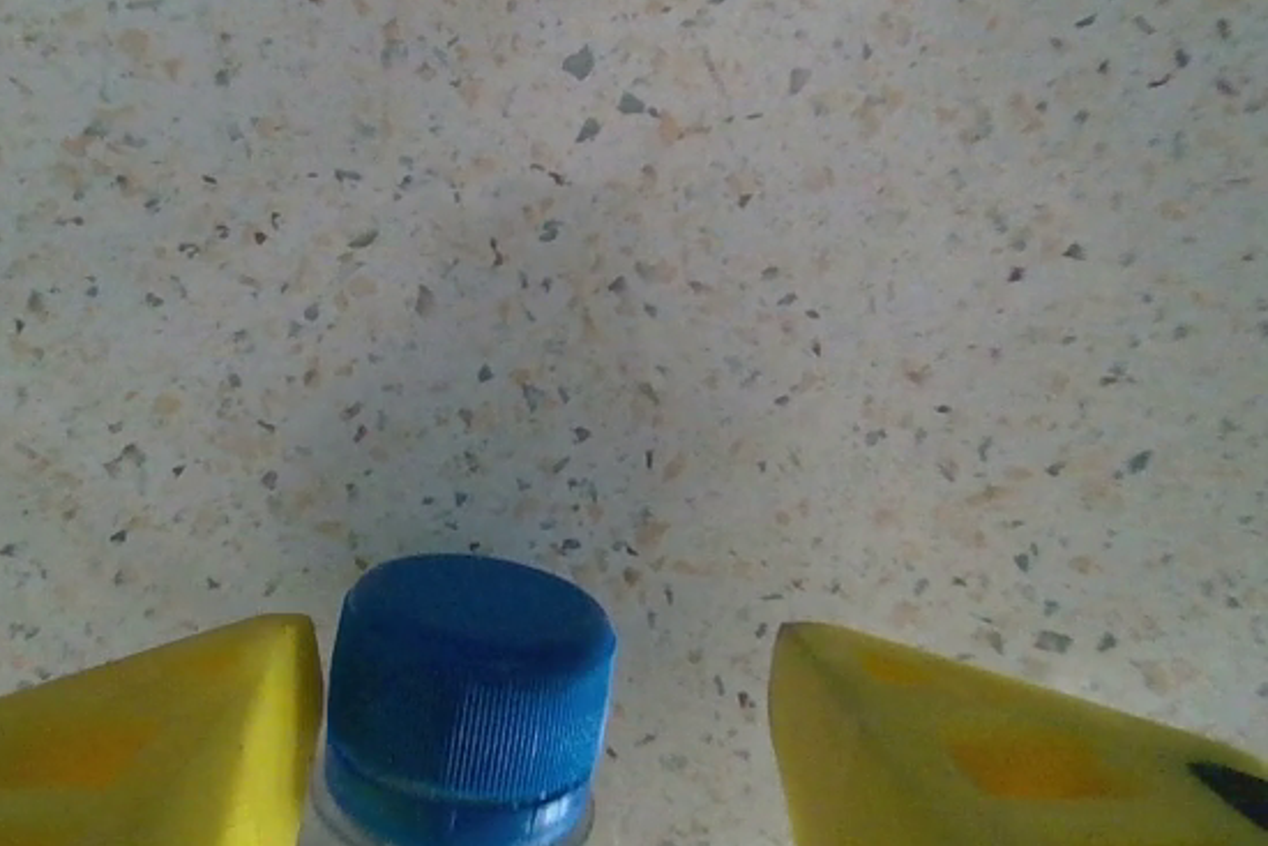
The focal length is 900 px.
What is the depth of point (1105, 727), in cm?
6.7
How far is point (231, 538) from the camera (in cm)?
12.7
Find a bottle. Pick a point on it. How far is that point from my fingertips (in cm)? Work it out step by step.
Where the fingertips would meet: at (542, 667), depth ≈ 9.3 cm
Bottle: at (471, 662), depth ≈ 9.1 cm
Ahead = object depth - fingertip depth = 9.1 - 9.3 = -0.2 cm
Right of the fingertips ≈ -0.7 cm
Down from the fingertips ≈ -0.1 cm
Distance = sqrt(ahead^2 + right^2 + down^2) = sqrt((-0.2)^2 + (-0.7)^2 + (-0.1)^2) = 0.7 cm
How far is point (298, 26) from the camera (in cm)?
12.1
